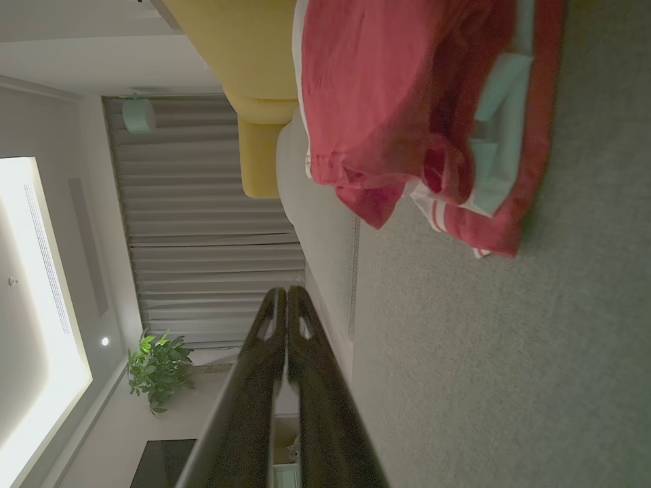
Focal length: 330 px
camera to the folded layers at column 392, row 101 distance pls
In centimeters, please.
12.6 centimeters
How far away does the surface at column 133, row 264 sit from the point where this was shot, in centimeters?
361.8 centimeters
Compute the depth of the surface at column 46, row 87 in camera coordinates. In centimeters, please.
250.0 centimeters
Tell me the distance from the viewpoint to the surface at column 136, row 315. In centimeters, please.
373.0 centimeters
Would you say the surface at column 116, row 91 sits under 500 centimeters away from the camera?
yep
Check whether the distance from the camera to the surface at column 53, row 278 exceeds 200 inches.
nope
